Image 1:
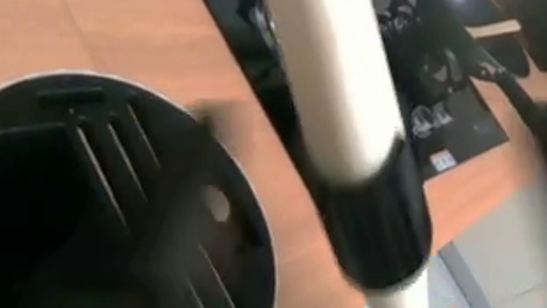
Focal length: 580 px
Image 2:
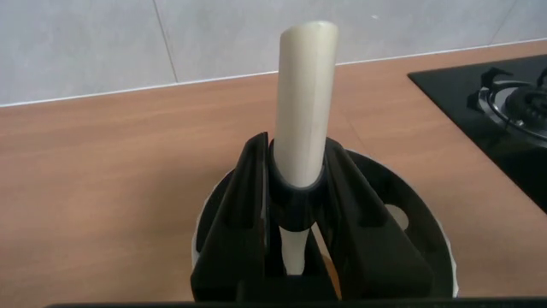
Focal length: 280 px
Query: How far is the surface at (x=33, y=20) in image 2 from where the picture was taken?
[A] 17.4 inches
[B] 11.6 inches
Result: [A]
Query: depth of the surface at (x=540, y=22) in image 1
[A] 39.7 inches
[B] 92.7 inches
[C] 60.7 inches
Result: [C]
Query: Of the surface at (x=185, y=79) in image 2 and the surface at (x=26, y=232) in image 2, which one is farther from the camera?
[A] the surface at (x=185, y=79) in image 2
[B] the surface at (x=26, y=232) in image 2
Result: [A]
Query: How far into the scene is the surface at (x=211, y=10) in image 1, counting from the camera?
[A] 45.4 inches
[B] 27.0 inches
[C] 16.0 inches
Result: [B]
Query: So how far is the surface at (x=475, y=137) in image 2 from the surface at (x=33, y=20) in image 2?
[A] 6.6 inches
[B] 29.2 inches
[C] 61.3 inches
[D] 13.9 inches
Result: [B]
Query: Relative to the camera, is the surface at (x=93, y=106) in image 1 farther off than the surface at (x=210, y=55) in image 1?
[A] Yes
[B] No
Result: [B]
